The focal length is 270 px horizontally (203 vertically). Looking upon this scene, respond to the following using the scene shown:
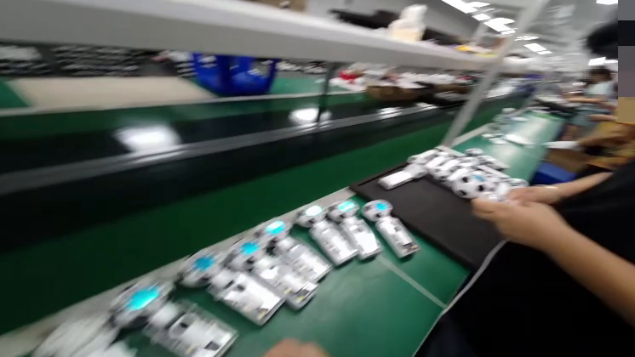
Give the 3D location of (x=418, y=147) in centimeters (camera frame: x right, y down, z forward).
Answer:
(59.9, -24.4, 146.6)

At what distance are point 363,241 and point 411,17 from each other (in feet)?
2.579

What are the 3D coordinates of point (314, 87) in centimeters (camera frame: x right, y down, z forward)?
(-1.3, -67.2, 141.5)

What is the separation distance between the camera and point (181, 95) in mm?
1110

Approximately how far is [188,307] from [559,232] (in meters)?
0.531

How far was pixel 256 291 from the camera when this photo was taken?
46.5 centimetres

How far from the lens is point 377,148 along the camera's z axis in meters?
1.308

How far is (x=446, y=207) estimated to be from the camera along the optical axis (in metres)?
0.710

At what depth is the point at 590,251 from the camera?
28.3 centimetres

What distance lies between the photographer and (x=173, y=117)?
1203mm

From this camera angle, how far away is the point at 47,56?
92.62 inches

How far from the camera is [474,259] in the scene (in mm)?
580

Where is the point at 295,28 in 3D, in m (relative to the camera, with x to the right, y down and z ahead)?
(-0.033, -0.294, 0.362)

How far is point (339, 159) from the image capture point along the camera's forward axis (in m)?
1.116

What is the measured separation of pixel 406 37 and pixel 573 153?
1.912 meters
